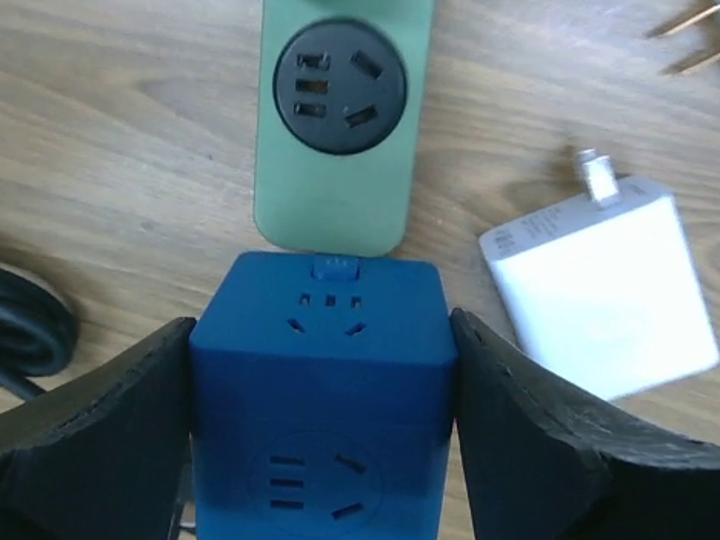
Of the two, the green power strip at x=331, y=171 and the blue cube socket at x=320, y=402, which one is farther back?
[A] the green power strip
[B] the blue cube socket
A
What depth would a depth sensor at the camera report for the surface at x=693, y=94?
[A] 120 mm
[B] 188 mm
B
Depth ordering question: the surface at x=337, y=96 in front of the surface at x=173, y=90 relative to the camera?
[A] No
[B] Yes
B
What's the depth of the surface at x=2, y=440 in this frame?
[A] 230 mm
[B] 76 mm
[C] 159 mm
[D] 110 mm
B
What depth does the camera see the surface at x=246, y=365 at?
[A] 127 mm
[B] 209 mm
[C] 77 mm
A
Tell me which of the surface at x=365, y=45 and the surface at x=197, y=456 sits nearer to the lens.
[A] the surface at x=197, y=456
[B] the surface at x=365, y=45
A
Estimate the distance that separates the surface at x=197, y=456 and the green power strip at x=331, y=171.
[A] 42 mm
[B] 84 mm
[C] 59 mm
B
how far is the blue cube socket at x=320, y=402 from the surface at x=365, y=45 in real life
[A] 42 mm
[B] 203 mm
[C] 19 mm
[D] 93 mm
D
